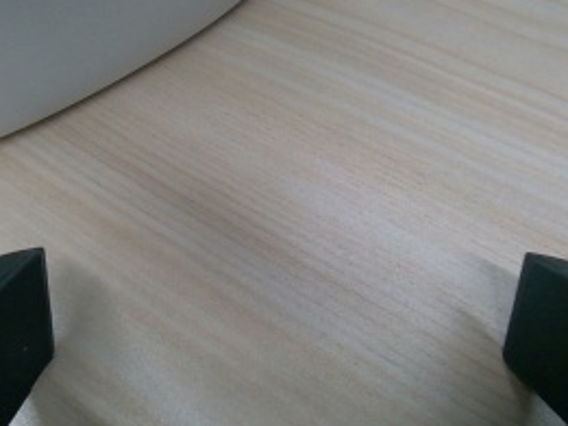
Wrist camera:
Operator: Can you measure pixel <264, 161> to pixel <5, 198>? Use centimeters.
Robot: 6.6
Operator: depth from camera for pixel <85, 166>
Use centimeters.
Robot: 11.9
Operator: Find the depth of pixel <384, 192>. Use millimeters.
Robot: 122
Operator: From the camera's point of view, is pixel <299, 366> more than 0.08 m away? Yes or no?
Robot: Yes.
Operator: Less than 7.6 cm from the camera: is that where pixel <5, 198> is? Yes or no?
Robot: No.
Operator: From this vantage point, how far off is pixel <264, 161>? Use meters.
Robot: 0.124
